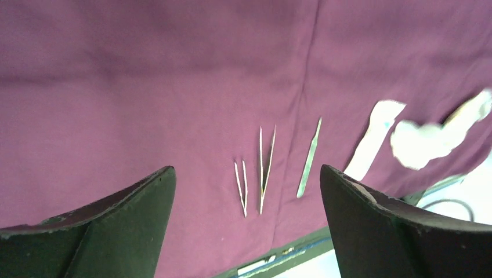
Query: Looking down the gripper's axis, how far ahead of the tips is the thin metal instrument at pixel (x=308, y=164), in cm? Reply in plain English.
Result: The gripper's remaining advance to be level with the thin metal instrument at pixel (x=308, y=164) is 10.0 centimetres.
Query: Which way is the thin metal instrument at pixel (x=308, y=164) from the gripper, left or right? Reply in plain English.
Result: To center on the thin metal instrument at pixel (x=308, y=164), the arm must translate right.
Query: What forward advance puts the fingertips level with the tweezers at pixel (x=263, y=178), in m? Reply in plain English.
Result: Along where the gripper points, the separation between its tips and the tweezers at pixel (x=263, y=178) is 0.074 metres.
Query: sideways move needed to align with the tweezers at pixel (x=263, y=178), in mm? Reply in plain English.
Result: The side-to-side move that centers the gripper on the tweezers at pixel (x=263, y=178) is 19 millimetres right.
